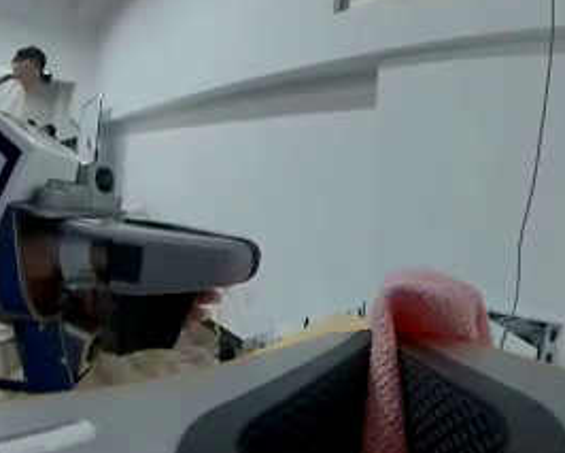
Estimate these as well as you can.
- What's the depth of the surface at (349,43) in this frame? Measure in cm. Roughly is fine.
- 99 cm
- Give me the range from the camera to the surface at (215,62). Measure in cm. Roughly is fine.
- 165 cm
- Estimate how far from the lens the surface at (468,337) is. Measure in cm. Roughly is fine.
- 10 cm
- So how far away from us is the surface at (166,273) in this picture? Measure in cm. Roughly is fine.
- 15 cm
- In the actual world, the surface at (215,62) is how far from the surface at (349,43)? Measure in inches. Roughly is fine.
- 36 in
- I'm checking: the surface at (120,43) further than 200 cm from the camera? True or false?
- True
